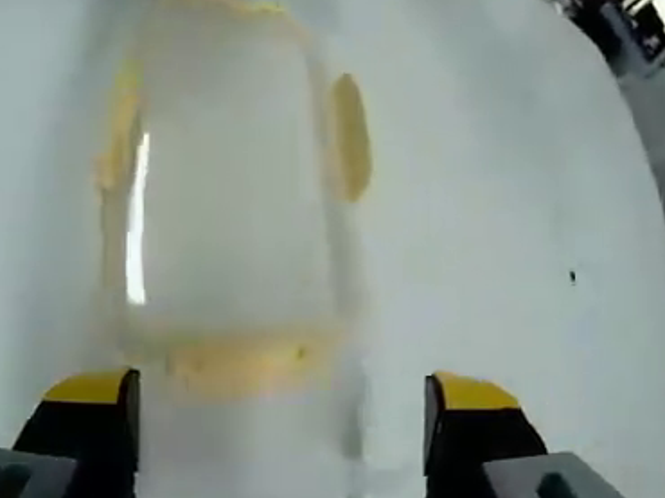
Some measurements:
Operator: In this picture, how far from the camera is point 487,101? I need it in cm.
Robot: 28.0 centimetres.
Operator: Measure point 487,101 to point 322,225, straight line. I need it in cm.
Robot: 20.2 centimetres.
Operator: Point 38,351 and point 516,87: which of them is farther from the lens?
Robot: Point 516,87.
